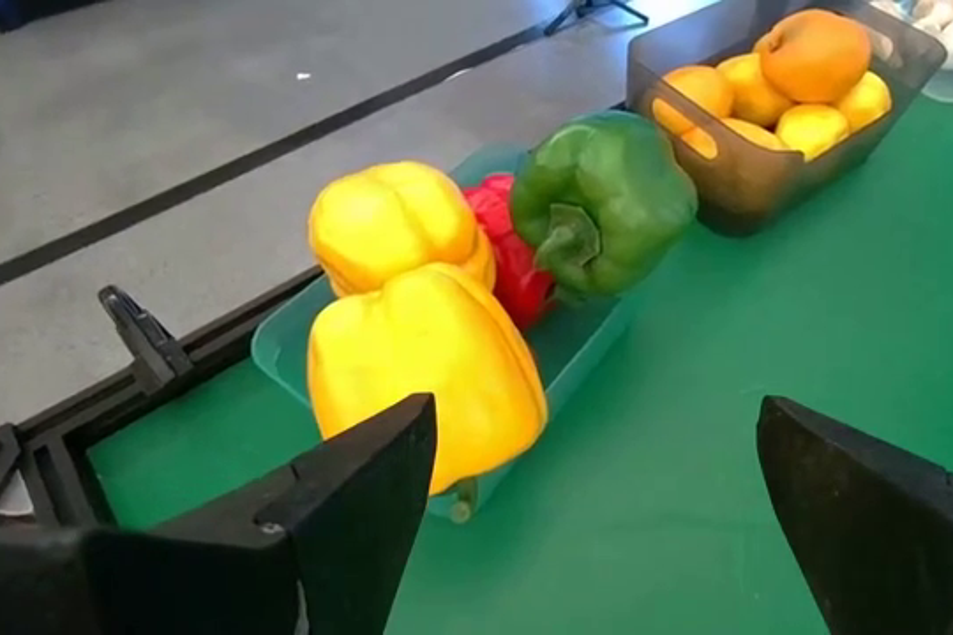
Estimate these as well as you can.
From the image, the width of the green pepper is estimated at 7.3 centimeters.
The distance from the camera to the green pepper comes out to 23.1 centimeters.
